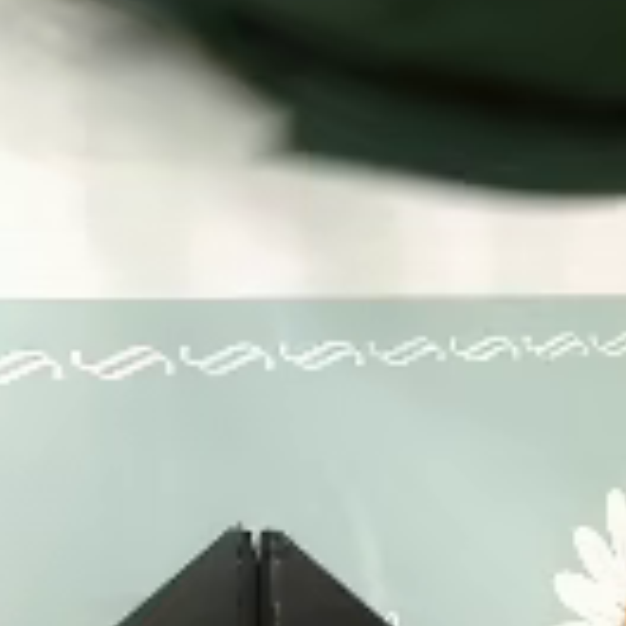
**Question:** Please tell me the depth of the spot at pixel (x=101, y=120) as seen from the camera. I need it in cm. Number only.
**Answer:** 33.1

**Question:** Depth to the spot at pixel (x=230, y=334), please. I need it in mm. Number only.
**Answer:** 350

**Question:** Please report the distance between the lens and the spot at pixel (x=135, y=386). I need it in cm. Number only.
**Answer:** 33.1

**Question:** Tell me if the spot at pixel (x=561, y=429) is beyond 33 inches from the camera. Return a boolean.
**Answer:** False

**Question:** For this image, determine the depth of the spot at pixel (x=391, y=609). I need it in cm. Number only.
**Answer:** 37.5

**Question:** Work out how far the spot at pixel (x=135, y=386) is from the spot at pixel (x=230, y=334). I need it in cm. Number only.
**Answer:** 3.6

